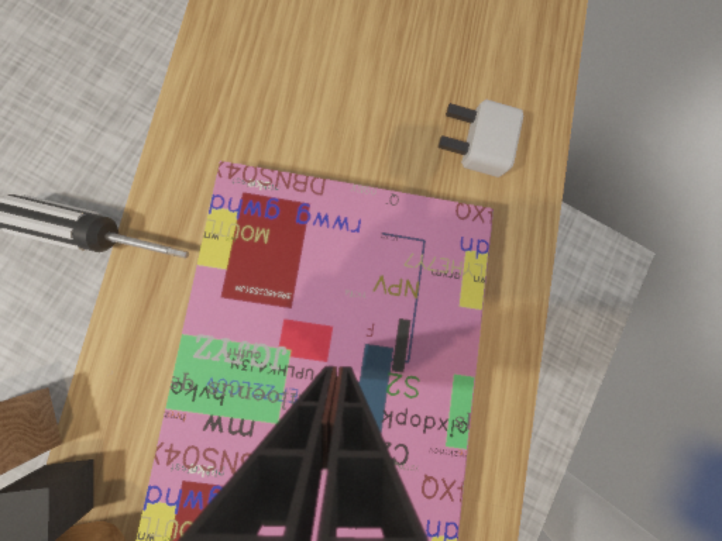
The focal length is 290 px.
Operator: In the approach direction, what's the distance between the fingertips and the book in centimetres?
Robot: Along the gripper's pointing direction, the book lies ahead of the fingertips by 3 cm.
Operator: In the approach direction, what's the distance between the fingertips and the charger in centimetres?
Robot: Along the gripper's pointing direction, the charger lies ahead of the fingertips by 6 cm.
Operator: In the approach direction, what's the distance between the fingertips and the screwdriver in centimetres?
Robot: Along the gripper's pointing direction, the screwdriver lies ahead of the fingertips by 3 cm.
